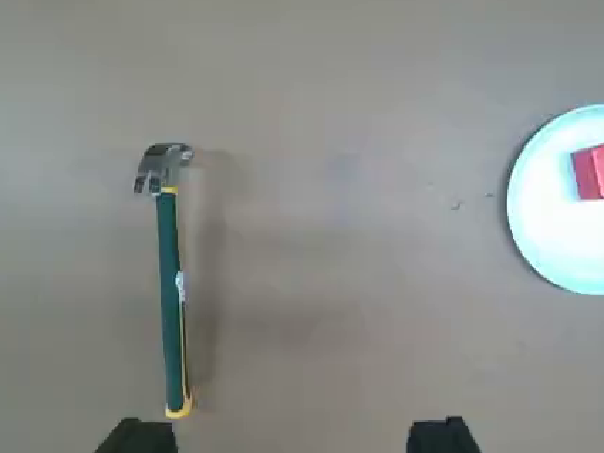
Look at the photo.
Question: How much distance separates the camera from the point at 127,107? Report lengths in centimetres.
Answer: 58.7 centimetres

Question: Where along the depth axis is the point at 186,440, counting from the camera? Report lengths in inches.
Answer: 23.4 inches

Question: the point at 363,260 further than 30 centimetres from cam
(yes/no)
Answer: yes

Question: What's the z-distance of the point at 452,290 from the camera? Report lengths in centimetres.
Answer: 55.5 centimetres

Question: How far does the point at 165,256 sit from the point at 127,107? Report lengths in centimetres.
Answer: 16.7 centimetres

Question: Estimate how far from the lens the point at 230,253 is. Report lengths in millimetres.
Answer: 580 millimetres

